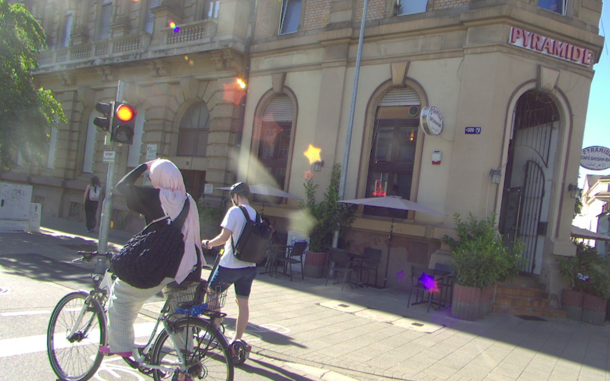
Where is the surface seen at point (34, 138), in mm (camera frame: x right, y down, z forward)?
(-8950, -1598, 15923)

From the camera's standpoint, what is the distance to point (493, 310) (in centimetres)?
884

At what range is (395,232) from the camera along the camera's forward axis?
10.5 metres

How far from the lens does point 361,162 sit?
11467mm

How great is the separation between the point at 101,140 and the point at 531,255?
664 inches

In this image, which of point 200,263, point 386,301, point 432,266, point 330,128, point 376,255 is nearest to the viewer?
point 200,263

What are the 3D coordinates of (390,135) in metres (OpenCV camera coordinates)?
(2.48, -1.53, 12.62)

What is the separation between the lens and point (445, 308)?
8.62m

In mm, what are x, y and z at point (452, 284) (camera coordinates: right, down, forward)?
(3288, 2010, 9368)

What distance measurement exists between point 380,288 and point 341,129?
4.27m

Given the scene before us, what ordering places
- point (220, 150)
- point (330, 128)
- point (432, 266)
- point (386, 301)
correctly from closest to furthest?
point (386, 301)
point (432, 266)
point (330, 128)
point (220, 150)

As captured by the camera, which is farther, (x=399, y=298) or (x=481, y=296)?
(x=399, y=298)

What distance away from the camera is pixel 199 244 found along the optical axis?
3458 mm

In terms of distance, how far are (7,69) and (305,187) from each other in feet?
33.3

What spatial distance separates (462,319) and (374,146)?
5266 millimetres

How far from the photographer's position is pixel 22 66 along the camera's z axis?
654 inches

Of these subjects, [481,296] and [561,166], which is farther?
[561,166]

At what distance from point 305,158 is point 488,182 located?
208 inches

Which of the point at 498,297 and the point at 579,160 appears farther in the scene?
the point at 579,160

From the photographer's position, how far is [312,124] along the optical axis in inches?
502

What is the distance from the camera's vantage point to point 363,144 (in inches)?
454

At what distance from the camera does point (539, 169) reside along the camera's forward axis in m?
10.5

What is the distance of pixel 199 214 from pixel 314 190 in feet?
28.1
